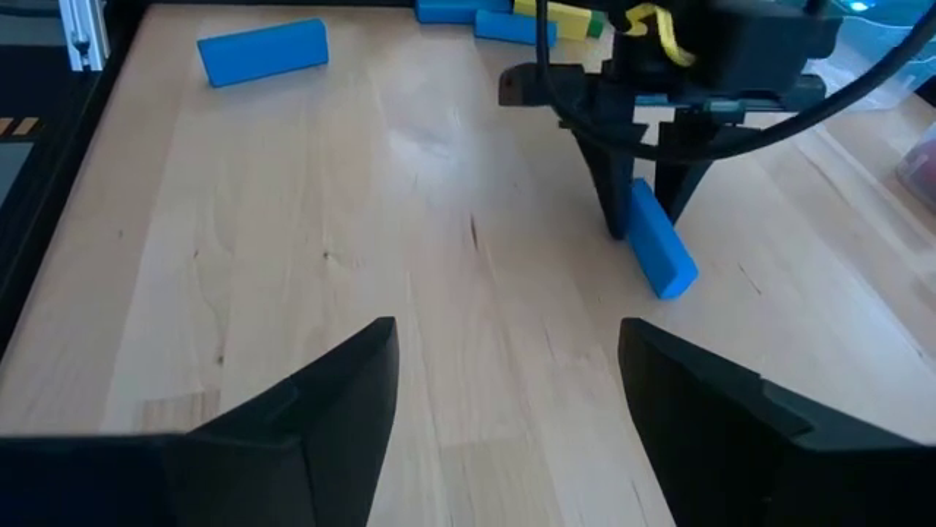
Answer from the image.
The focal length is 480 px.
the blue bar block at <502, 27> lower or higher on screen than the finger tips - higher
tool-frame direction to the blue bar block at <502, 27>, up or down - up
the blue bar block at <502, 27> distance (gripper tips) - 15.6 inches
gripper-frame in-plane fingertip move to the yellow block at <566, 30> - right 3.3 inches / up 4.0 inches
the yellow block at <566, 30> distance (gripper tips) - 16.7 inches
